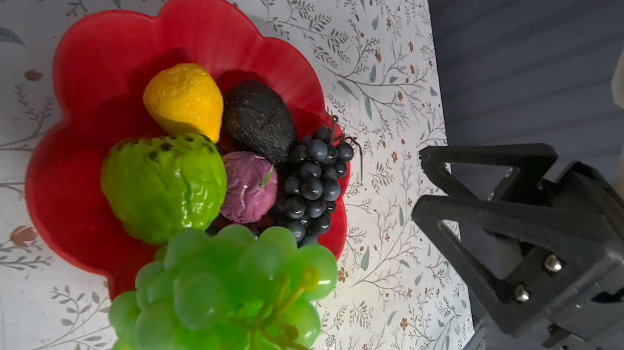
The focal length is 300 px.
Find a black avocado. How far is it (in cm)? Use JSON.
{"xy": [257, 116], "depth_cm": 25.2}
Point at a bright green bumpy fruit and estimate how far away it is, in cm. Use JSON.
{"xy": [162, 175], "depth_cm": 18.2}
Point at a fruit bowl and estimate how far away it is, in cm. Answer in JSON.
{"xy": [117, 47], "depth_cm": 19.4}
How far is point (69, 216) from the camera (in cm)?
17.3
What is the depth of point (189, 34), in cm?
23.1
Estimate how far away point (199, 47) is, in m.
0.244
